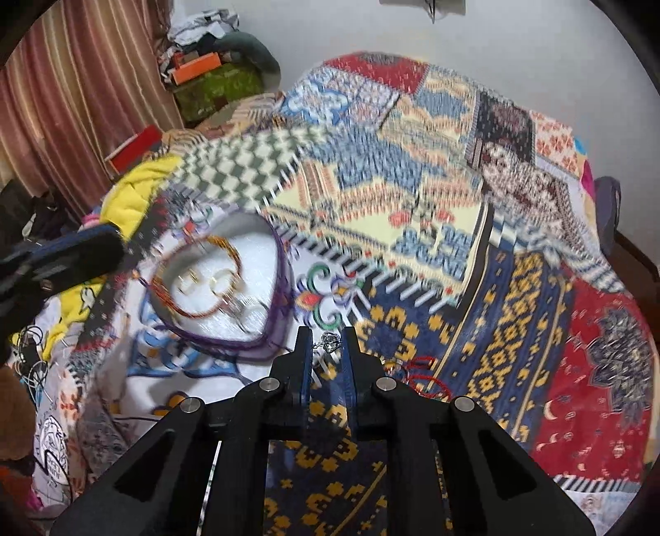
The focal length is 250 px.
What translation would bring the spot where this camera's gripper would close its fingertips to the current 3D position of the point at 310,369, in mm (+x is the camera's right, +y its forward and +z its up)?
(-5, -39, 1)

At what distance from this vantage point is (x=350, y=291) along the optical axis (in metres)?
0.168

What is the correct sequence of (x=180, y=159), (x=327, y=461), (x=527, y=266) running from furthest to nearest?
1. (x=180, y=159)
2. (x=527, y=266)
3. (x=327, y=461)

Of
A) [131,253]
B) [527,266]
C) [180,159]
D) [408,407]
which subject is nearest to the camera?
[408,407]

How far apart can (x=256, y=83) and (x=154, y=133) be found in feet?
2.684

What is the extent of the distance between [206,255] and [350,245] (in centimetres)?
10.4

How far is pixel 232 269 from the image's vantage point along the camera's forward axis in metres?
0.165

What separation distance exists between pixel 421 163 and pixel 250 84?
64.05 inches

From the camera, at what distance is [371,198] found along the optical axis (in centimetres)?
18.7

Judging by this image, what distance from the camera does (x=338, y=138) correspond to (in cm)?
24.5

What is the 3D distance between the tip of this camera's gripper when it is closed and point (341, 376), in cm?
3.2

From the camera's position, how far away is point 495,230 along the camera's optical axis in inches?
6.71

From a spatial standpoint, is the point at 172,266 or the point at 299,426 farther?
the point at 172,266

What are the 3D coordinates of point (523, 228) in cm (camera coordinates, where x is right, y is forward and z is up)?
(19.2, 18.5, 4.2)

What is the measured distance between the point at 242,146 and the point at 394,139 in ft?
0.600

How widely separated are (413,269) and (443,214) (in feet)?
0.205

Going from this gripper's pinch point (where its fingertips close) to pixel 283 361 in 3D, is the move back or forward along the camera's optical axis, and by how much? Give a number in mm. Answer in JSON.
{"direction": "back", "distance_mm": 36}

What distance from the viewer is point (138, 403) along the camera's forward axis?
0.123 meters

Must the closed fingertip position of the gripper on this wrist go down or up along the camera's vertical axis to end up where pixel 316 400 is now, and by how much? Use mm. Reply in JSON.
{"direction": "down", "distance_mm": 38}

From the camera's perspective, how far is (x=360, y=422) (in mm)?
66

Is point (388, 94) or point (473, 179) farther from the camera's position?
point (388, 94)

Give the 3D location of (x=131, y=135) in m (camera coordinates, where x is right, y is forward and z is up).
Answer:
(-1.288, 1.177, 0.928)

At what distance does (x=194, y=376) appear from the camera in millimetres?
144

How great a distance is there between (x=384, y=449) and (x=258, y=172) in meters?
0.250

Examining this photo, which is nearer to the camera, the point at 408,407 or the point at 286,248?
the point at 408,407

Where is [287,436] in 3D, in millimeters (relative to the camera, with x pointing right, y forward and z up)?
(-10, 66, -50)

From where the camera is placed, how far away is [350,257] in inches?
6.72
